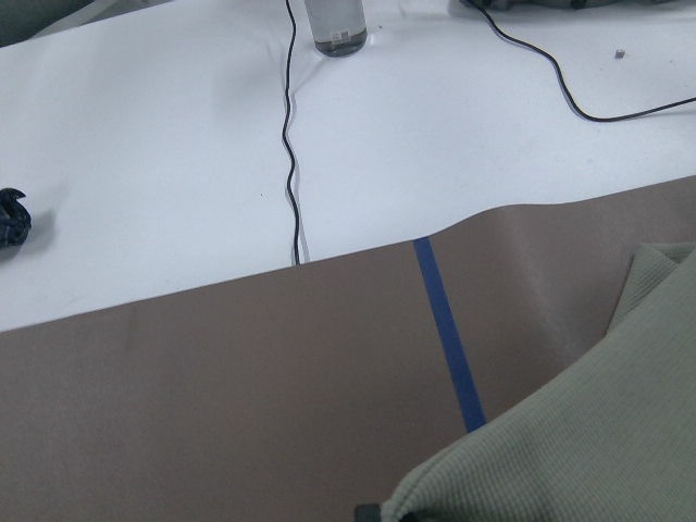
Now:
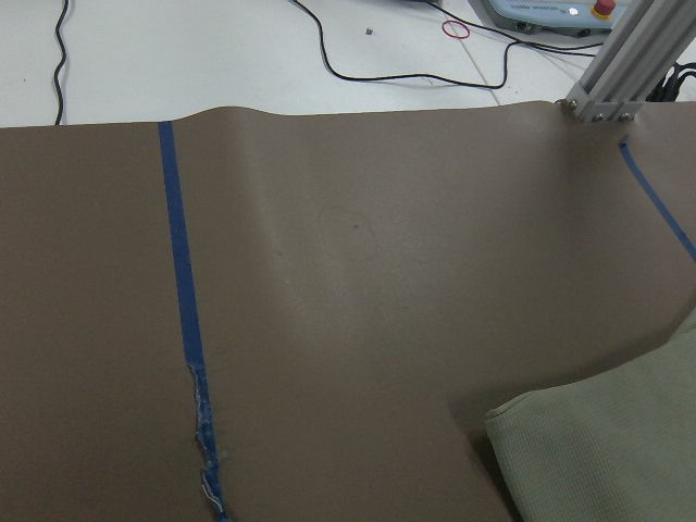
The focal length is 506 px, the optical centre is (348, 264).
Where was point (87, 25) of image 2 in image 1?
[310, 124]
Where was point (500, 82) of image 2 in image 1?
out of view
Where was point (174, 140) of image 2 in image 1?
[439, 264]
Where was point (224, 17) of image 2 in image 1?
[443, 82]
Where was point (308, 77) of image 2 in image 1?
[554, 129]
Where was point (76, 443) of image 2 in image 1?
out of view
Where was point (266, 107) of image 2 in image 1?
[512, 176]
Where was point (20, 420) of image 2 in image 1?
out of view
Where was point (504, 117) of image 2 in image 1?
out of view
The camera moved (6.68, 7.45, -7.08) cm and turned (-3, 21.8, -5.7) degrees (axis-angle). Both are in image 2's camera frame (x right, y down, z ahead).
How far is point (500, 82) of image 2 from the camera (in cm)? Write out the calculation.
Match in image 1: out of view, so can't triangulate
Depth ~ 67.9 cm
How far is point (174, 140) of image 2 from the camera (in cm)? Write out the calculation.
Match in image 1: (439, 264)
Lens distortion: small
Without the rotation = (439, 264) rotated by (3, -21.8, 5.7) degrees = (245, 237)
Parallax in y = 237 - 140 = 97 px
Pixels from centre = 237 - 264 = -27 px
Depth = (focal length * move down - pixels from centre * move ahead) / parallax = (506 * 7.45 - (-27) * (-7.08)) / 97 = (3769.7 - 191.16) / 97 = 3578.54 / 97 = 36.9 cm
